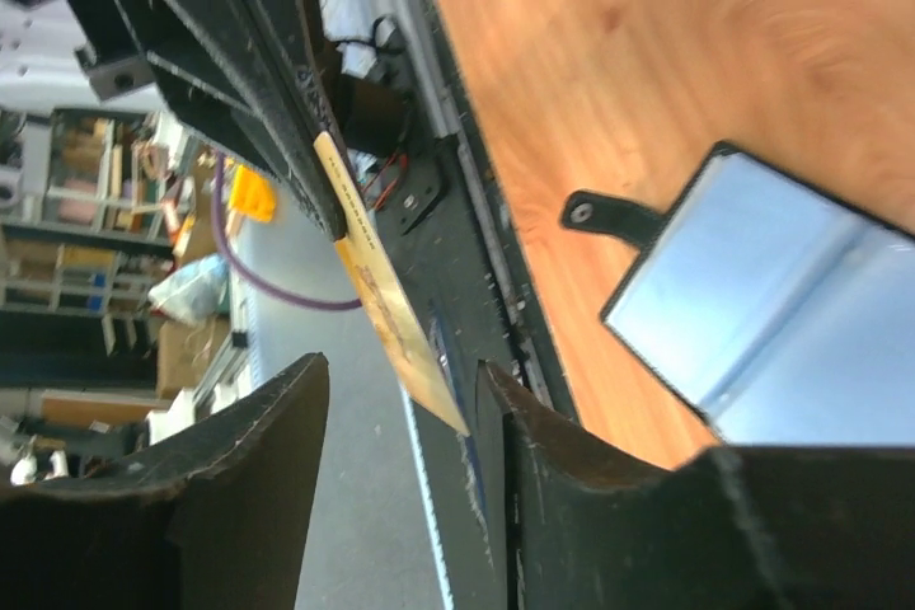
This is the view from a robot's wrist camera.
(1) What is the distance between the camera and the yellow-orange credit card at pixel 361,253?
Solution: ~154 millimetres.
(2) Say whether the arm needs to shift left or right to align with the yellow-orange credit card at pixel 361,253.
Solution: Left.
